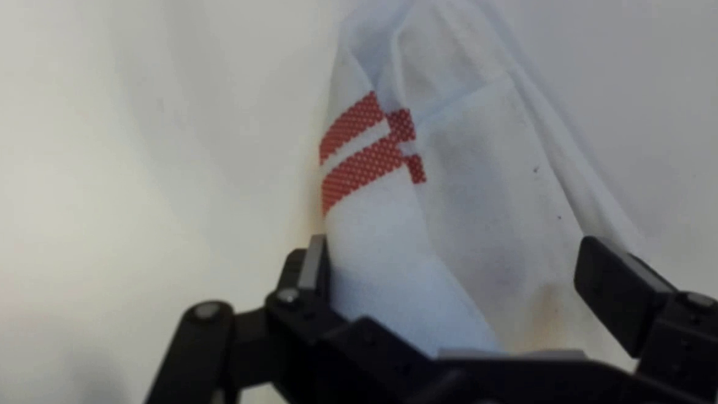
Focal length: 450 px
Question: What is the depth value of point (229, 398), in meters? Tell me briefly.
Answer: The range from the camera to point (229, 398) is 0.10 m.

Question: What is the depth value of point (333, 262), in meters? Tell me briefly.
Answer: The range from the camera to point (333, 262) is 0.16 m.

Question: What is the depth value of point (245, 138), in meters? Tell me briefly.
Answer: The range from the camera to point (245, 138) is 0.20 m.

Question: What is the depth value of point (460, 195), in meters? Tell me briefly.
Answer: The range from the camera to point (460, 195) is 0.19 m.

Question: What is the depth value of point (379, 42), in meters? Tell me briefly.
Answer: The range from the camera to point (379, 42) is 0.18 m.

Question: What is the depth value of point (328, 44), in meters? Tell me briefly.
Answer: The range from the camera to point (328, 44) is 0.19 m.

